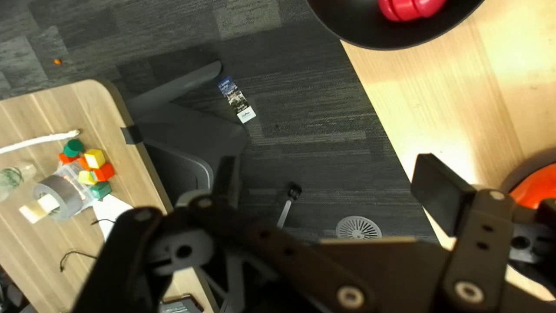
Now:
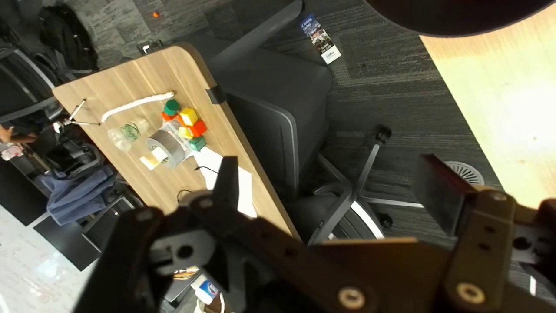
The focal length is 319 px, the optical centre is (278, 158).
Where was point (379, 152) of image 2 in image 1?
[291, 209]
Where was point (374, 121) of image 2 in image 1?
[285, 179]
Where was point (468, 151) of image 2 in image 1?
[368, 206]
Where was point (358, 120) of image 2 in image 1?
[270, 177]
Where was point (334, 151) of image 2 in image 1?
[247, 209]
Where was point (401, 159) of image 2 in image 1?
[311, 216]
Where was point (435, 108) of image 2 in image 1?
[338, 167]
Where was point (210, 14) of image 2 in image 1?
[123, 68]
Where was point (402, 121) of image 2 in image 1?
[311, 179]
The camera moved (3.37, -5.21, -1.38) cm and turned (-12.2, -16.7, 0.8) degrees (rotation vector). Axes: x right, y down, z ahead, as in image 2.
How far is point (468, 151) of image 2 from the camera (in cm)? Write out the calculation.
Same point in image 1: (368, 206)
Lens distortion: small
Without the rotation = (368, 206) rotated by (12.2, 16.7, -0.8) degrees = (480, 137)
Parallax in y = 137 - 151 = -14 px
Pixels from centre = 137 - 158 = -21 px
Depth = (focal length * move down - pixels from centre * move ahead) / parallax = (319 * (-5.21) - (-21) * (-1.38)) / (-14) = (-1661.99 - 28.98) / (-14) = -1690.97 / (-14) = 120.8 cm
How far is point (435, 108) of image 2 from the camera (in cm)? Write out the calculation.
Same point in image 1: (338, 167)
Lens distortion: small
Without the rotation = (338, 167) rotated by (12.2, 16.7, -0.8) degrees = (445, 93)
Parallax in y = 93 - 108 = -15 px
Pixels from centre = 93 - 158 = -65 px
Depth = (focal length * move down - pixels from centre * move ahead) / parallax = (319 * (-5.21) - (-65) * (-1.38)) / (-15) = (-1661.99 - 89.7) / (-15) = -1751.69 / (-15) = 116.8 cm
